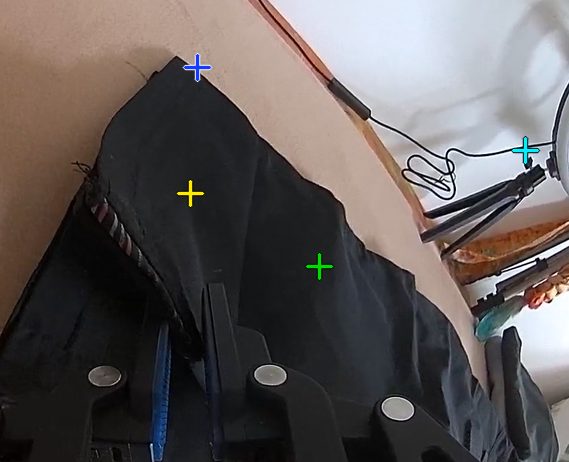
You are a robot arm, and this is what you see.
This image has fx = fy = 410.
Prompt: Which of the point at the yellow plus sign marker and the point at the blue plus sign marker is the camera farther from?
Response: point at the blue plus sign marker

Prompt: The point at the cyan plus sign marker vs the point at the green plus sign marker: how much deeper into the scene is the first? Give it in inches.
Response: 13.2

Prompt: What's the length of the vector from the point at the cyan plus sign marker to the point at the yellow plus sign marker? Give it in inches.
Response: 23.0

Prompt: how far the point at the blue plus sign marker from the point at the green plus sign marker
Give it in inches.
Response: 5.9

